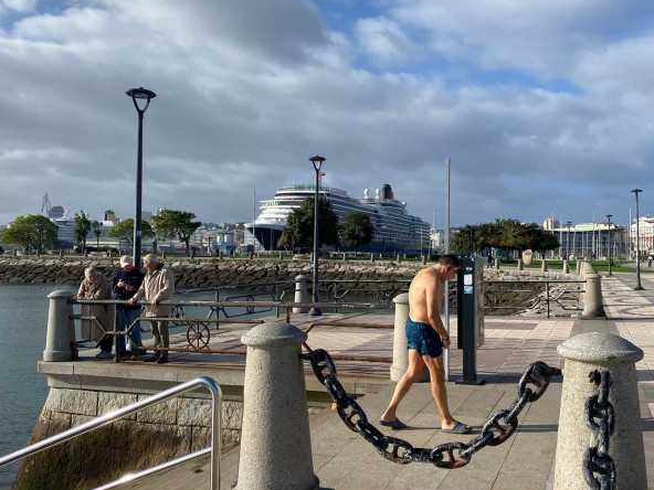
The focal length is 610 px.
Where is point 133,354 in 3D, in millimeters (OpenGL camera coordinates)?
(-2957, -1683, -9433)

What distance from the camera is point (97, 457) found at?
864cm

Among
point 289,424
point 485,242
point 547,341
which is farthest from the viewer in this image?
point 485,242

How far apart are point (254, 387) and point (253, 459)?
0.43 m

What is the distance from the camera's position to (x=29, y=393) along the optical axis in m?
15.5

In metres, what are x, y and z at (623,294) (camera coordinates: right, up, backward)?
(12.39, -2.06, -24.81)

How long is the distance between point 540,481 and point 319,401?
371cm

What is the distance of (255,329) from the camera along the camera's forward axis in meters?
3.89

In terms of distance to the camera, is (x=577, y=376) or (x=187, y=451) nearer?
(x=577, y=376)

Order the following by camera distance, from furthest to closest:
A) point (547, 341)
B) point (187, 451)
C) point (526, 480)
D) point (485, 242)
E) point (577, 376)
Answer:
point (485, 242) → point (547, 341) → point (187, 451) → point (526, 480) → point (577, 376)

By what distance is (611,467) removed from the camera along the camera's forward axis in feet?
9.49

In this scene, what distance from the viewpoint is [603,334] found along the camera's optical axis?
3.15 m

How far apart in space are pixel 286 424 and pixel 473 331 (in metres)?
4.04

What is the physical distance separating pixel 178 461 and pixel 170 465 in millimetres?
57

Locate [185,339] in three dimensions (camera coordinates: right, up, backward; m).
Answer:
(-2.85, -1.90, -12.37)

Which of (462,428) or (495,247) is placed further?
(495,247)

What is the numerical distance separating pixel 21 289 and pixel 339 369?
57675 mm

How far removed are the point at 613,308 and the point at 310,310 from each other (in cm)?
950

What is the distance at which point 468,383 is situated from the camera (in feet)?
24.8

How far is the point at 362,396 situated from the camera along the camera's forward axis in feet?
24.3

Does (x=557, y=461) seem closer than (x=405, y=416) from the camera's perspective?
Yes

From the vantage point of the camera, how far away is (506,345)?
37.3ft

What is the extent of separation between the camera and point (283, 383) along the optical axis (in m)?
3.78
